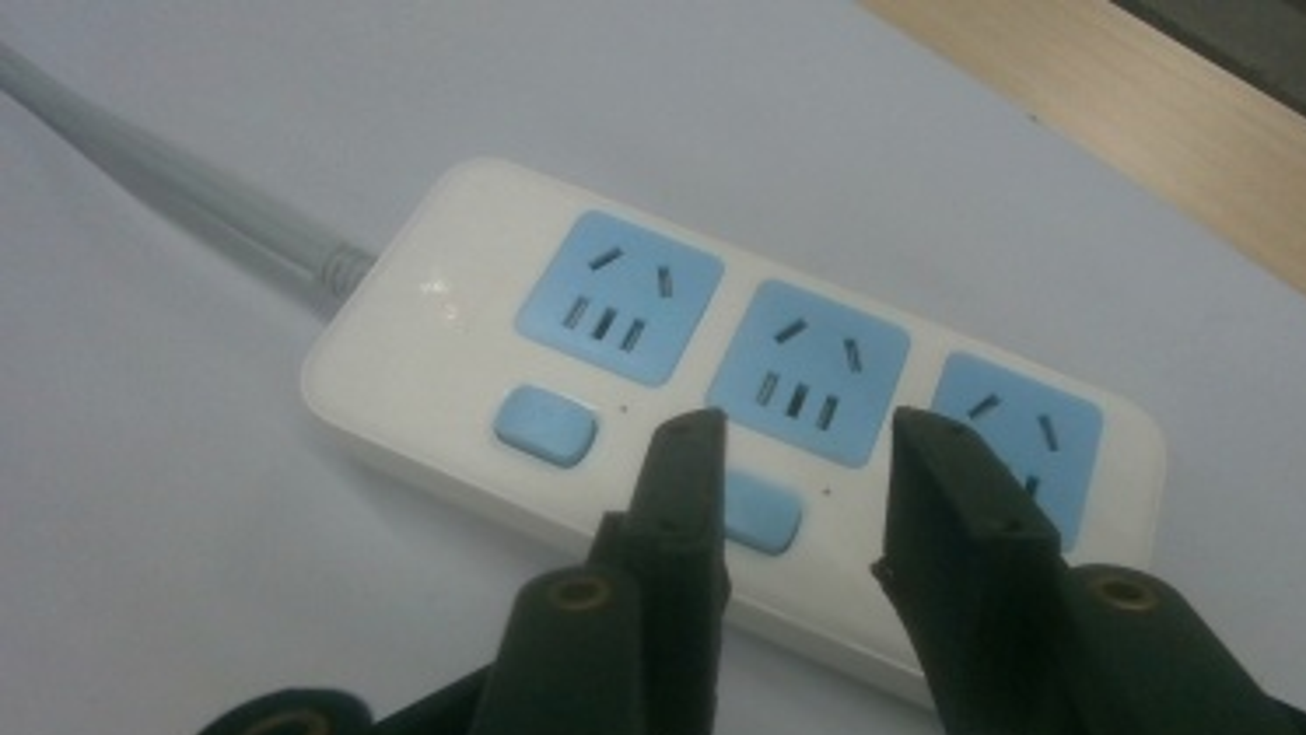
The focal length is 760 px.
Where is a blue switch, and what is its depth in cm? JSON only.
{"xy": [544, 425], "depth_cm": 14.5}
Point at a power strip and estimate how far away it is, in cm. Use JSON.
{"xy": [547, 323], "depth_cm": 15.5}
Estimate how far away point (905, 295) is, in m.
0.200
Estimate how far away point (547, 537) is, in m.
0.155
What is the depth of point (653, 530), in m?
0.075
